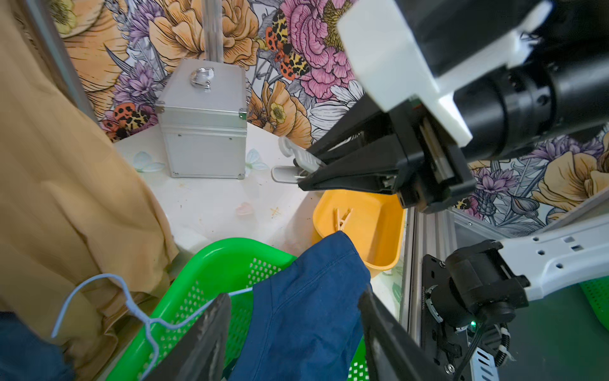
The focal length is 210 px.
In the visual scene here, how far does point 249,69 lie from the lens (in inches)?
26.10

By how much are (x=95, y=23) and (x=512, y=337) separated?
93.9 centimetres

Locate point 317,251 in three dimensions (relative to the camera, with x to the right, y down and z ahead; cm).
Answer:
(2.5, 8.3, 28.2)

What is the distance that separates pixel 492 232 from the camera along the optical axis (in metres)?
0.57

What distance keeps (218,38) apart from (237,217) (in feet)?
1.73

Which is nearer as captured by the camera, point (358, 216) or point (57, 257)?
point (57, 257)

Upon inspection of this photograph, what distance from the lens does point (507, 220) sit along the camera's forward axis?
1.850ft

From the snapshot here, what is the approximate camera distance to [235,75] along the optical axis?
0.52 metres

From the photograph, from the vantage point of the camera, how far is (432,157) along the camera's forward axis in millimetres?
128

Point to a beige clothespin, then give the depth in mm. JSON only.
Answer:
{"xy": [339, 221], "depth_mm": 468}

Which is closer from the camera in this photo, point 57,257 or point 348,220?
point 57,257

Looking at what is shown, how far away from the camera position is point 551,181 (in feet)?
1.58

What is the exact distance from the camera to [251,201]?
1.558 ft

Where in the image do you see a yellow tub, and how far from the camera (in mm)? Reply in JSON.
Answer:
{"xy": [378, 230], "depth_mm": 486}

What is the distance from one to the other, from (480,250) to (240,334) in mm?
355

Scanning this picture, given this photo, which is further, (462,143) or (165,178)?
(165,178)

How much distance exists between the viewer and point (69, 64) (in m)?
0.24

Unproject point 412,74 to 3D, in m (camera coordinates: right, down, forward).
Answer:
(0.041, -0.037, 0.076)

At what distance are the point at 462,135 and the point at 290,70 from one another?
57.5cm
